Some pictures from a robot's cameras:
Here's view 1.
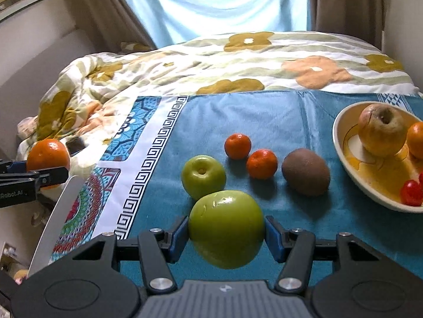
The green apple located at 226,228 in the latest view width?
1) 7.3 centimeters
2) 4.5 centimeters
2)

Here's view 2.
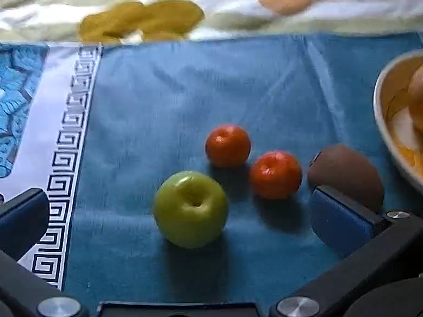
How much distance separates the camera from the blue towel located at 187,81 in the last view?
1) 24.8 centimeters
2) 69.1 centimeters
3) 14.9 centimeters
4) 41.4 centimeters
4)

